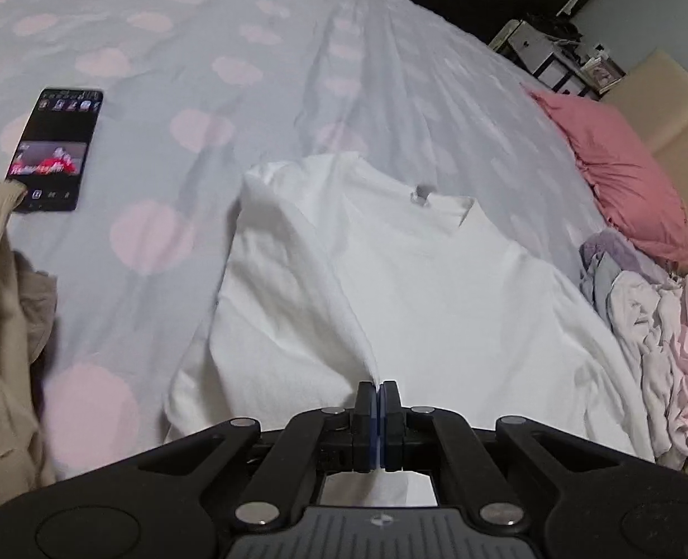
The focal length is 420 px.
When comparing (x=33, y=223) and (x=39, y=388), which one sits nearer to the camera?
(x=39, y=388)

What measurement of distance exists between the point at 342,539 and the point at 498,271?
0.46 metres

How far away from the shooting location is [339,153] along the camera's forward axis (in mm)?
449

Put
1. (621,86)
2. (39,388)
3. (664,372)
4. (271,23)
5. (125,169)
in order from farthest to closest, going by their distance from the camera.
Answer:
(621,86)
(271,23)
(664,372)
(125,169)
(39,388)

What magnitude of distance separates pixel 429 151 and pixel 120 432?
528 millimetres

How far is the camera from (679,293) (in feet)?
1.85

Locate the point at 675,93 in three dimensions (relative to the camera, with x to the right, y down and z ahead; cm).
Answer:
(123.3, -73.3, 108.8)

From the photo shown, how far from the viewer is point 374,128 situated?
0.55m

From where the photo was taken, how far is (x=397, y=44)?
2.676 ft

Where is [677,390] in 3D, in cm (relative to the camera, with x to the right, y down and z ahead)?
(45.9, 15.2, 42.6)

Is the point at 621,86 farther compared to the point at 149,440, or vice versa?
the point at 621,86

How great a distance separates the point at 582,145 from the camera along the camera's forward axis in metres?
1.04

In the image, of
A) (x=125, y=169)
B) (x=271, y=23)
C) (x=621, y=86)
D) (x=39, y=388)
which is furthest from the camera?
(x=621, y=86)

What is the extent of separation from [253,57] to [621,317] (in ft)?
2.08

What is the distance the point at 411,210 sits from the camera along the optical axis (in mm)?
466

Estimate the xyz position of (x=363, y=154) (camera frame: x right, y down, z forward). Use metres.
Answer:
(0.022, -0.153, 0.494)

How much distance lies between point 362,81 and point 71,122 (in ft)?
1.48

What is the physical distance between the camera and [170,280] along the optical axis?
0.29 metres

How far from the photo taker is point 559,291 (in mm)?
470

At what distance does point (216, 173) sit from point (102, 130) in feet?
0.41

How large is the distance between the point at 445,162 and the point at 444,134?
88 mm

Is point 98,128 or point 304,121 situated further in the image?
point 304,121

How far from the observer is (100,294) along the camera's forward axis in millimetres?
259
